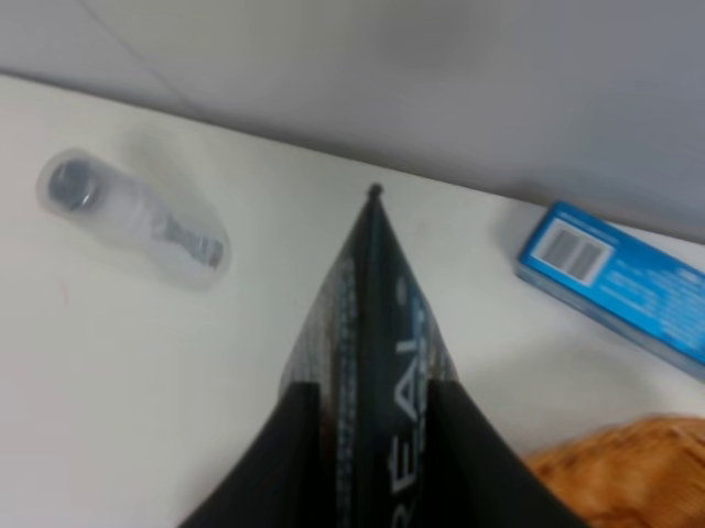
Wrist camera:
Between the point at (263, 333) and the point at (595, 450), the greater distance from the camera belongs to the point at (263, 333).
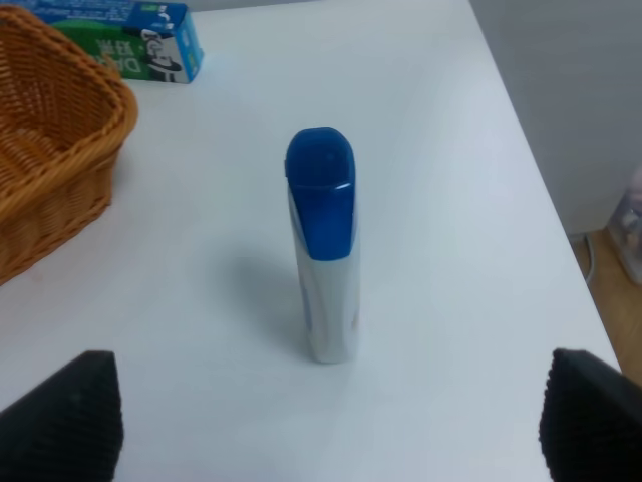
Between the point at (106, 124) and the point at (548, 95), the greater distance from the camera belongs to the point at (548, 95).
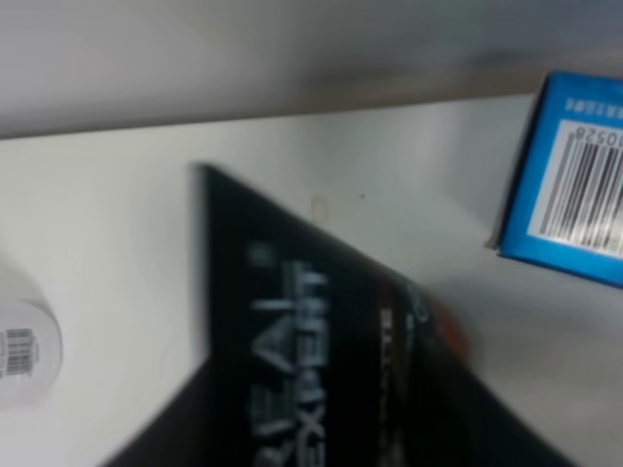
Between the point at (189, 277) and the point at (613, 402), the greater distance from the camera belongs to the point at (189, 277).
